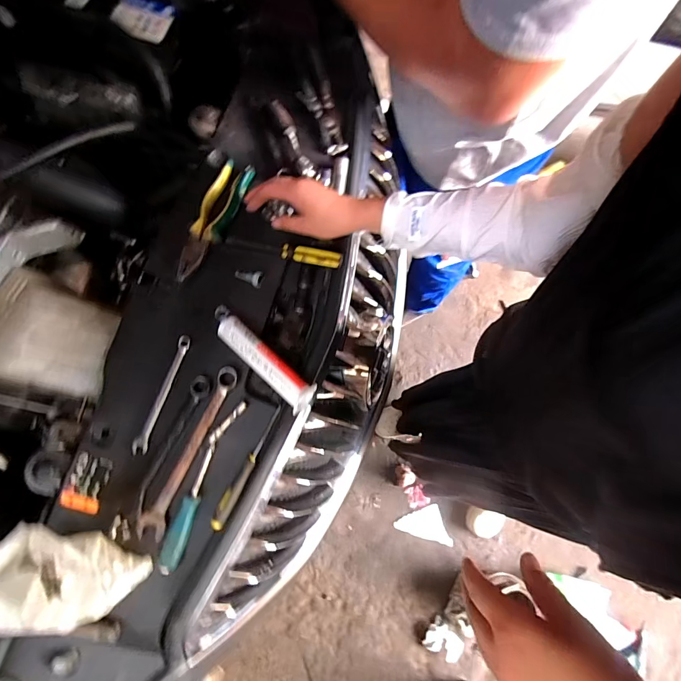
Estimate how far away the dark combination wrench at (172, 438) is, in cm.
47.0
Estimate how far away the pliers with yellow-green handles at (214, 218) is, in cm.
53.3
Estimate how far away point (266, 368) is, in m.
0.46
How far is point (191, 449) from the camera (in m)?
0.46
